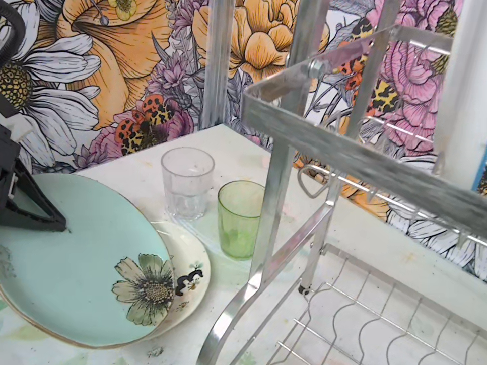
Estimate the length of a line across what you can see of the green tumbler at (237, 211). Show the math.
True span ≈ 11.0 cm
Opposite edges: (230, 256), (243, 180)
Span in the image = √((243 − 230)² + (256 − 180)²) = 77 px
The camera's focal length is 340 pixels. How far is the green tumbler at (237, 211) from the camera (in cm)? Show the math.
Distance = focal length × true span ÷ span in the image = 340 × 11.0 ÷ 77 = 48.6 cm
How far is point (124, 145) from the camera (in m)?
0.745
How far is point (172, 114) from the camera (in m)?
0.804
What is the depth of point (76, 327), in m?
0.319
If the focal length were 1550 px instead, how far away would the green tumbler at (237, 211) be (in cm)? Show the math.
Distance = focal length × true span ÷ span in the image = 1550 × 11.0 ÷ 77 = 221.4 cm
